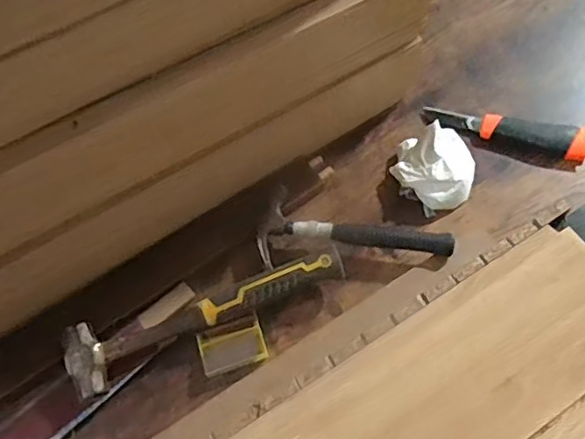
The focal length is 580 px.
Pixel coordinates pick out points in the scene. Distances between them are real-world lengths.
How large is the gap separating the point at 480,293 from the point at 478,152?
0.198m

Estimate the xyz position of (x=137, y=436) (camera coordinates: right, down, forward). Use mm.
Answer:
(-144, 203, 548)

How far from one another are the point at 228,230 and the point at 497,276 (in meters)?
0.291

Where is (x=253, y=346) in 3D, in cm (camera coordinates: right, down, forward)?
(-3.9, 12.8, 58.2)

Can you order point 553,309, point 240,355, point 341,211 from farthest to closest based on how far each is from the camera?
1. point 341,211
2. point 240,355
3. point 553,309

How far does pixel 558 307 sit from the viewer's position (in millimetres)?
520

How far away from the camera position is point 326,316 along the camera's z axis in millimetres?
596

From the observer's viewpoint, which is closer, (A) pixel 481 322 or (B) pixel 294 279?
(A) pixel 481 322

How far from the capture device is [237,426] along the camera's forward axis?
1.707 ft

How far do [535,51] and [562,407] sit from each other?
477mm

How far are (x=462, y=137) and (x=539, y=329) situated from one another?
0.260 meters

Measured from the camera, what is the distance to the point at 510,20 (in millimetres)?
768

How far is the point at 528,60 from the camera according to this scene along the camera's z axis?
0.734 metres

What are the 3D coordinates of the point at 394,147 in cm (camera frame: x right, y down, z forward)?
(12.2, -8.6, 68.0)

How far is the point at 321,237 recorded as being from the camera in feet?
1.987

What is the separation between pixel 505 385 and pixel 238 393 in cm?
24.5

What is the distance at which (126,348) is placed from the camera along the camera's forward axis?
0.563 m

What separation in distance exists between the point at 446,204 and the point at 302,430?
28.8 centimetres

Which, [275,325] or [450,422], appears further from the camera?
[275,325]

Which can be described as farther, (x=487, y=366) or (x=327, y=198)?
(x=327, y=198)

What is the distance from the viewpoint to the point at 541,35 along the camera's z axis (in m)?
0.749

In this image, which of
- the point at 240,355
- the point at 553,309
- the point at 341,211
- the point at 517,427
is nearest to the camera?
the point at 517,427

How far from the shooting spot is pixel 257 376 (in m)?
0.561
